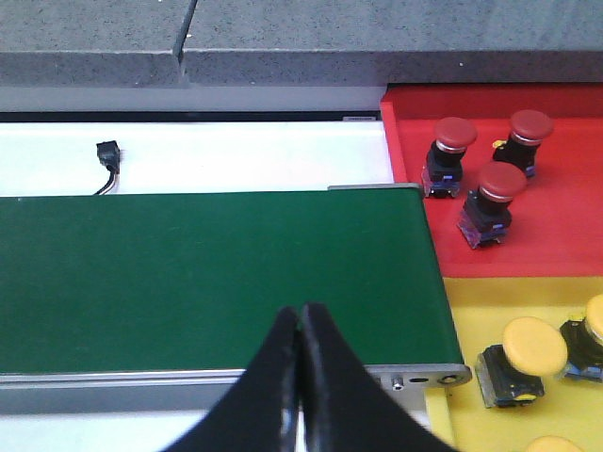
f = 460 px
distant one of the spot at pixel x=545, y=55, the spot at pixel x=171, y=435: the spot at pixel x=545, y=55
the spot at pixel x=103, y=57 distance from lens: 0.47 metres
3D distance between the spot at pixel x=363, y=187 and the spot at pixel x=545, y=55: 0.25 metres
